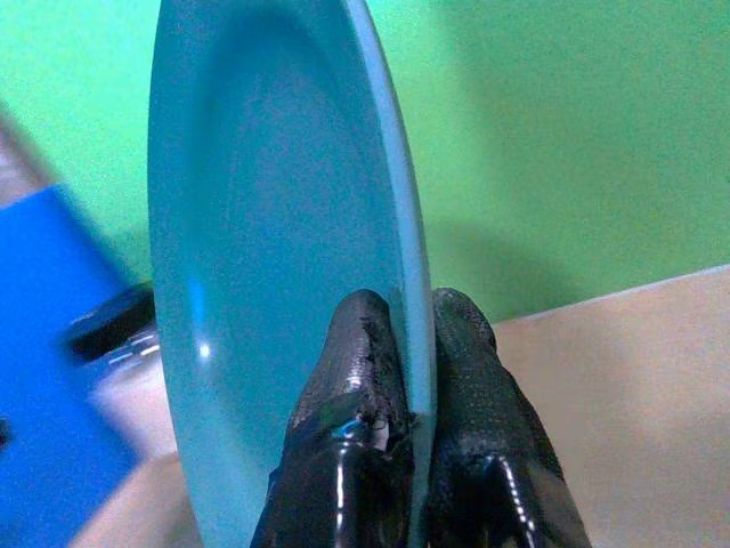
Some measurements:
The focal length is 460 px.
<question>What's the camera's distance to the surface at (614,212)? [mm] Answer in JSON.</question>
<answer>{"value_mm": 355}</answer>
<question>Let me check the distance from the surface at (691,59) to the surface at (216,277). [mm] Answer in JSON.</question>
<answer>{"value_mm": 319}</answer>
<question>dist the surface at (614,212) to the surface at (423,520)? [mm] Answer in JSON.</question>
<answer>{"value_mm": 354}</answer>
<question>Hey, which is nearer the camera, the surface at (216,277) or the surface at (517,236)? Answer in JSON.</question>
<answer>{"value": "surface at (216,277)"}</answer>
